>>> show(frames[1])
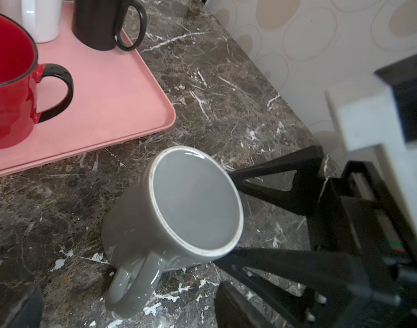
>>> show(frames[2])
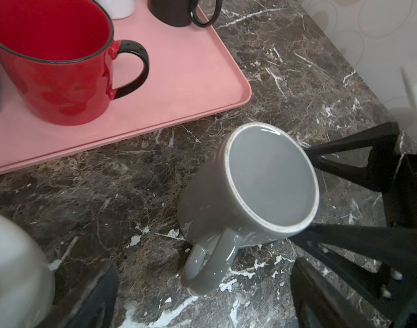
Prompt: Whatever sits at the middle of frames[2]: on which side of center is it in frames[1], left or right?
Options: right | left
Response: left

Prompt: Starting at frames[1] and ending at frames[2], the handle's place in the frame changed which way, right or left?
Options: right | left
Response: right

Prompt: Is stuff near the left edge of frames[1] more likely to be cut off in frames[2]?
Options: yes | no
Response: no

